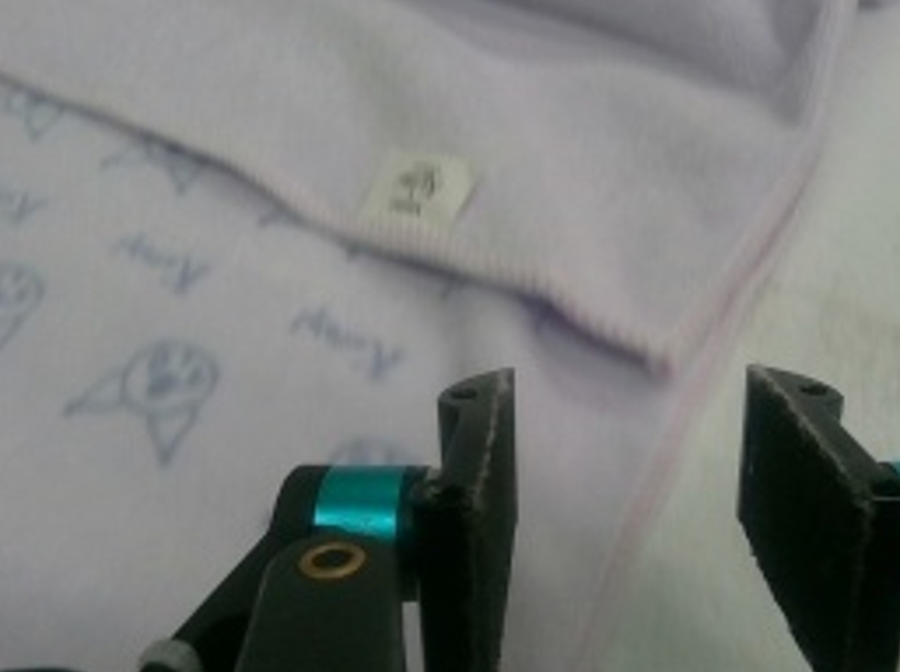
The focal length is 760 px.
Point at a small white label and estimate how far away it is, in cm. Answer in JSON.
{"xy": [425, 183], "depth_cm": 19.3}
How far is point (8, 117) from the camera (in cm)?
21.5
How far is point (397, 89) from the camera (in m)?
0.22
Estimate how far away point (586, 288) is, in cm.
17.1
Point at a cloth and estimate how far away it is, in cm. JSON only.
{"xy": [618, 103], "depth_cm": 21.0}
